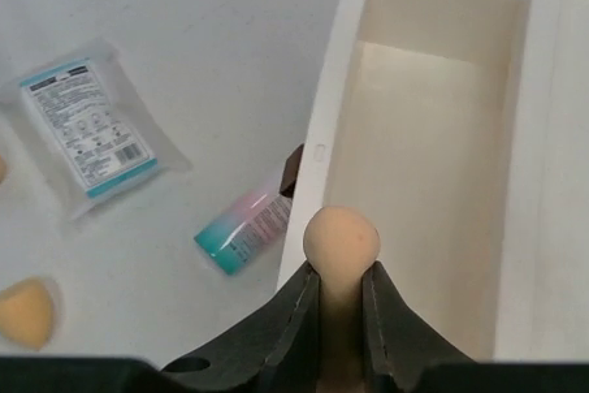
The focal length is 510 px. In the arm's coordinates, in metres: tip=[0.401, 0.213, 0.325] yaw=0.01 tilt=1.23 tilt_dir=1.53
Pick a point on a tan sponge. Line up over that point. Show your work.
Tan sponge: pixel (341, 242)
Spot straight below the gripper: (344, 271)
Error right in the picture: about -0.002 m
Error up in the picture: about 0.003 m
Picture right, in the arm's axes = (cos(yaw), sin(yaw)) = (cos(0.01), sin(0.01)) = (1.000, 0.010)
Picture up, in the arm's axes = (-sin(yaw), cos(yaw)) = (-0.010, 1.000)
Move = error right * picture right + error up * picture up = -0.002 * (1.000, 0.010) + 0.003 * (-0.010, 1.000) = (-0.002, 0.003) m
New position = tip + move = (0.401, 0.213) + (-0.002, 0.003) = (0.399, 0.216) m
Distance to move = sqrt((-0.002)^2 + 0.003^2) = 0.004 m
Already lined up (within 0.02 m)? 0.004 < 0.02, so yes
